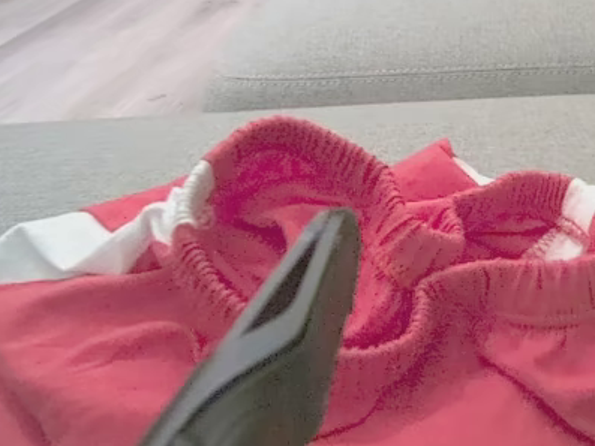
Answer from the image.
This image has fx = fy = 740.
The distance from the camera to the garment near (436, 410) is 181 millimeters.
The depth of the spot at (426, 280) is 190 millimeters.
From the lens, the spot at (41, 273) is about 258 millimeters away.
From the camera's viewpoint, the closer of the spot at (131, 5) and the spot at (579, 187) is the spot at (579, 187).
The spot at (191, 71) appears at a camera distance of 1701 millimeters.
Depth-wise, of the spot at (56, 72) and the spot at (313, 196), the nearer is the spot at (313, 196).
